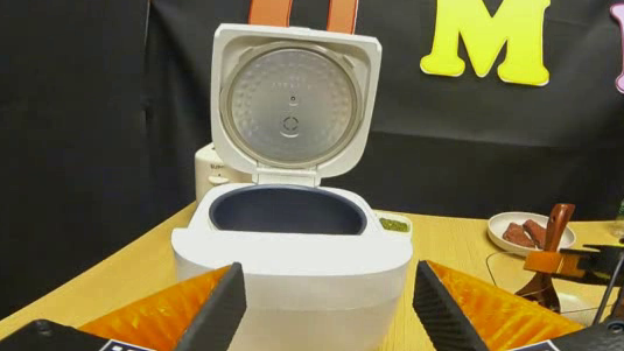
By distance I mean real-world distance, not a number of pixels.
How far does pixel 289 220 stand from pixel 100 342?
0.45 m

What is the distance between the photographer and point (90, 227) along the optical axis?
0.80 meters

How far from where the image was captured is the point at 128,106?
32.47 inches

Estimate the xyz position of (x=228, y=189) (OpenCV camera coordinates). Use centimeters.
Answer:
(-11.4, 2.4, 49.8)

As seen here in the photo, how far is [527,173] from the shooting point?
0.83 meters

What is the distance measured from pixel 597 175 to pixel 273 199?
86.2 centimetres

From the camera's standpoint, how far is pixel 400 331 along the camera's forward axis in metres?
0.42

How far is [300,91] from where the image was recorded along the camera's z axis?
488 millimetres

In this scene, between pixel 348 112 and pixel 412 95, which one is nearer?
pixel 348 112

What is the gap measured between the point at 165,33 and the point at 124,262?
2.150ft

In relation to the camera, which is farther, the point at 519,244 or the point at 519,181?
the point at 519,181

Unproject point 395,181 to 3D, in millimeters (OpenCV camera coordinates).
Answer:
(204, 20, 899)

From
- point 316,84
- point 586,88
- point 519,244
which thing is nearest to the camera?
point 316,84

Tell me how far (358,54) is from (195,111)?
56.8 centimetres

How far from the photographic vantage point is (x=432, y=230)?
28.95 inches

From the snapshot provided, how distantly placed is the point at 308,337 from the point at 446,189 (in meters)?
0.67

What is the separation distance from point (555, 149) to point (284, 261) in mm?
815

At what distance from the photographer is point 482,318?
4.02 inches

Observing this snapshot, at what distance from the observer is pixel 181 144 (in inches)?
36.68

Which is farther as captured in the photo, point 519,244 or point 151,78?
point 151,78

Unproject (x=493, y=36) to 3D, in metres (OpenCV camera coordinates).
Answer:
(0.440, -0.366, 0.761)

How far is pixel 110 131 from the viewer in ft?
2.61

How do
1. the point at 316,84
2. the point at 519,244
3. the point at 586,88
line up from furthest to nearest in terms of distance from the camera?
the point at 586,88, the point at 519,244, the point at 316,84
